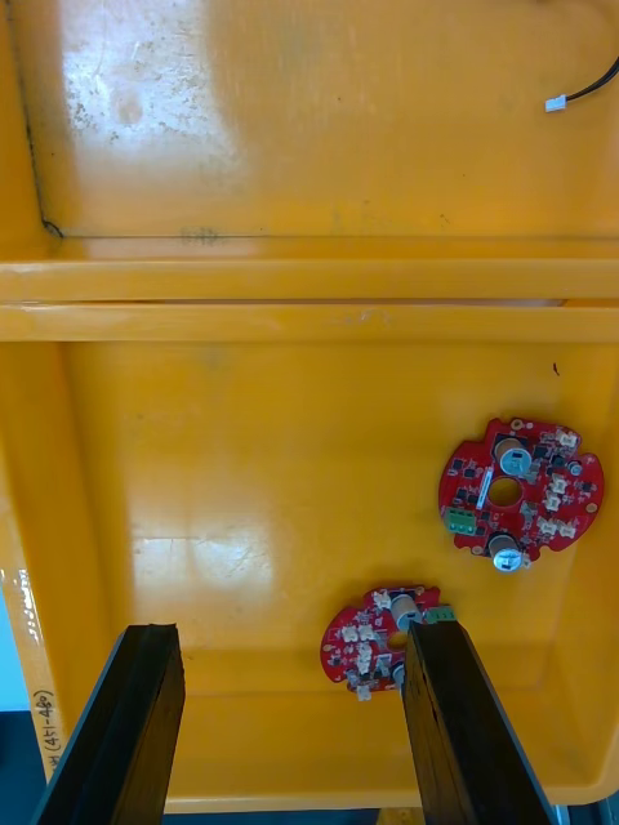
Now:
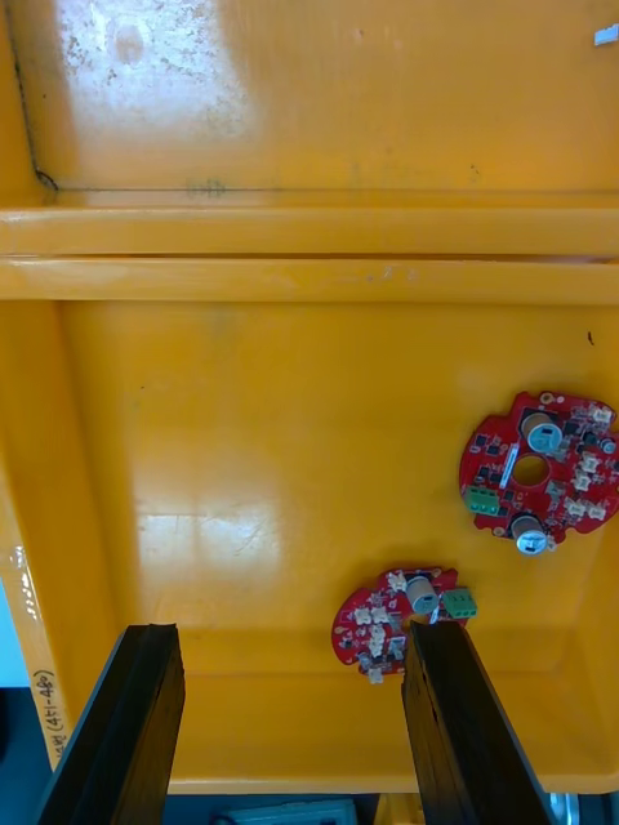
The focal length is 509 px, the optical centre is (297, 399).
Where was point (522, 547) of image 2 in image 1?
[499, 564]
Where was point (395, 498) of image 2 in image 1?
[378, 519]
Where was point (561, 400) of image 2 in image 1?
[530, 426]
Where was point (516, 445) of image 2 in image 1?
[490, 468]
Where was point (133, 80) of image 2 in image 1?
[133, 141]
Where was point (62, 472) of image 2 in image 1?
[63, 498]
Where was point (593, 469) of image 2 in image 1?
[562, 490]
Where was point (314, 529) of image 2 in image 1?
[302, 550]
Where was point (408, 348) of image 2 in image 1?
[387, 379]
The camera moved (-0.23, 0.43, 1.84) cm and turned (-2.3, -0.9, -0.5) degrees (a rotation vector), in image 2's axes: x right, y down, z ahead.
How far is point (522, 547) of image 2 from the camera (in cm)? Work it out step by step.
Same point in image 1: (499, 564)
Lens distortion: small
With the camera's turn undone = (499, 564) rotated by (2.3, 0.9, 0.5) degrees = (504, 544)
Shift in x = 504 - 522 = -18 px
Pixels from centre = 504 - 297 = 207 px
Depth = (focal length * move right - pixels from centre * move ahead) / shift = (509 * (-0.23) - 207 * 1.84) / (-18) = (-117.07 - 380.88) / (-18) = -497.95 / (-18) = 27.7 cm
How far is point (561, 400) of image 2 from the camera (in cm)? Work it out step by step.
Same point in image 1: (530, 426)
Lens distortion: small
With the camera's turn undone = (530, 426) rotated by (2.3, 0.9, 0.5) degrees = (539, 408)
Shift in x = 539 - 561 = -22 px
Pixels from centre = 539 - 297 = 242 px
Depth = (focal length * move right - pixels from centre * move ahead) / shift = (509 * (-0.23) - 242 * 1.84) / (-22) = (-117.07 - 445.28) / (-22) = -562.35 / (-22) = 25.6 cm
